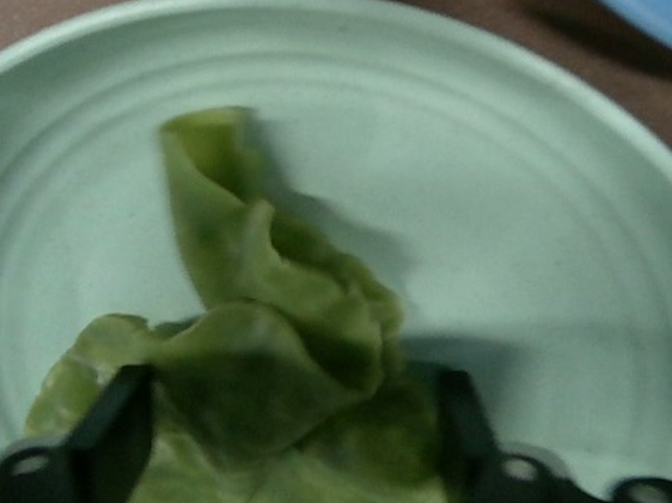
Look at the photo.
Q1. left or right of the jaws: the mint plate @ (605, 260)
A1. right

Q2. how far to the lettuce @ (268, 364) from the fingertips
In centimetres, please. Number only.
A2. 4.4

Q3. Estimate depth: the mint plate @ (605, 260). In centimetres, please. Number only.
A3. 12.8

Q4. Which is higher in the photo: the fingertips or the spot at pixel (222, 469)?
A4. the fingertips

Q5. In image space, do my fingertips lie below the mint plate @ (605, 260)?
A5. yes

